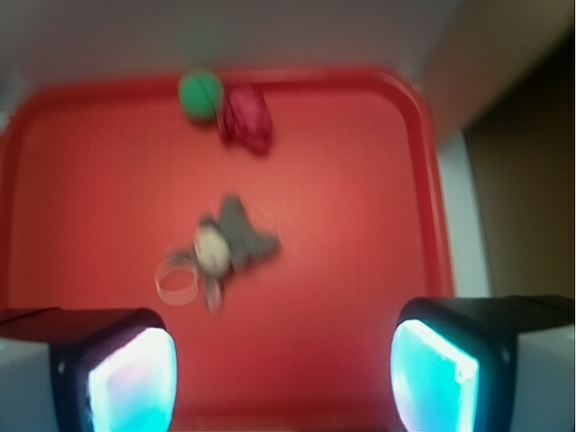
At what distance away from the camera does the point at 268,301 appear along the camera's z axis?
0.813 feet

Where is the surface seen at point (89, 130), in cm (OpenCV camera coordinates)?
(-17.8, -8.7, 27.8)

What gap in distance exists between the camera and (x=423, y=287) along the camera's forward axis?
25.1 cm

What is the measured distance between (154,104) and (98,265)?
0.158 metres

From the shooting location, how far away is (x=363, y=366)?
0.239 metres

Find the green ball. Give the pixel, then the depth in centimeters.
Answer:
(199,93), 25.8 centimeters

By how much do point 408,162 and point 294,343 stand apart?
0.190 m

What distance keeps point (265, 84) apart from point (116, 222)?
188 millimetres

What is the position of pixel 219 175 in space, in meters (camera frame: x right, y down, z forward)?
(-0.049, -0.040, 0.268)

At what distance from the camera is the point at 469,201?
26.7 centimetres

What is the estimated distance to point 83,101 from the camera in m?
0.282

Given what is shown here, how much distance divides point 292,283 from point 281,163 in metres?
0.107

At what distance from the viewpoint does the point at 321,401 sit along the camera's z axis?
0.765 ft

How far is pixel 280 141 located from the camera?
273 millimetres

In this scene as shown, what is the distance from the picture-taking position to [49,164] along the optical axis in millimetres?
271
